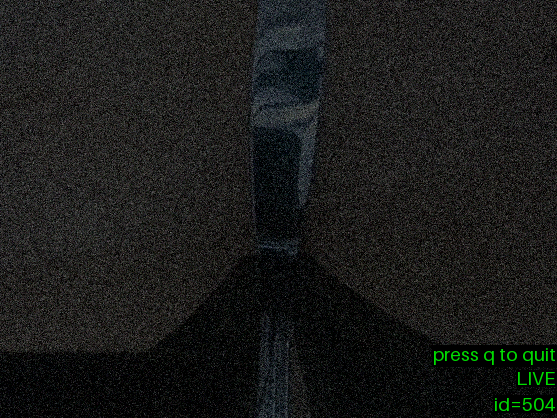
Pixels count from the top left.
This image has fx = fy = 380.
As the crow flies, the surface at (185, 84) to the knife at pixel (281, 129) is 2.8 centimetres.
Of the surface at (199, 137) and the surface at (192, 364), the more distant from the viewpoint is the surface at (199, 137).
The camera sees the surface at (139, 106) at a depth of 10.0 centimetres.
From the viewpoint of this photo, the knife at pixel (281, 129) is 9.9 centimetres away.
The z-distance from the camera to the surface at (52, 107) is 10.0 centimetres.
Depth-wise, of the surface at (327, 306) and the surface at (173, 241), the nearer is the surface at (327, 306).
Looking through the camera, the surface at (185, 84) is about 9.9 centimetres away.
